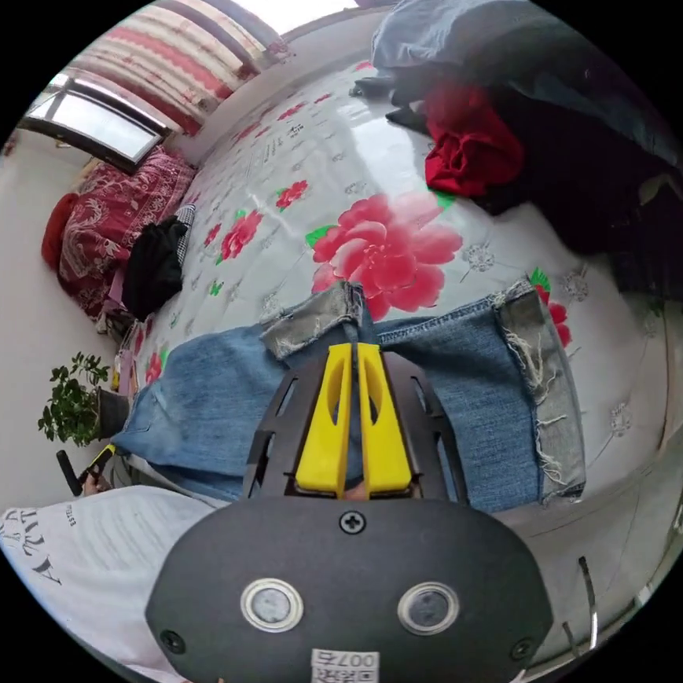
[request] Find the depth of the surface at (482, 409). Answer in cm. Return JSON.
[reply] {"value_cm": 15.8}
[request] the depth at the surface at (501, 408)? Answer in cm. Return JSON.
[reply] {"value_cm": 15.0}
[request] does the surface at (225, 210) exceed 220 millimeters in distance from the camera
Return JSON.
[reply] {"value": true}
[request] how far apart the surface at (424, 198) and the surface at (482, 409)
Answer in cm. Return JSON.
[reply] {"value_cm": 25.2}
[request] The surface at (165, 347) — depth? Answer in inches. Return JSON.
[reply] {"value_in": 20.5}
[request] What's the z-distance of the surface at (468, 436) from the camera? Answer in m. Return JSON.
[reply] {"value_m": 0.156}
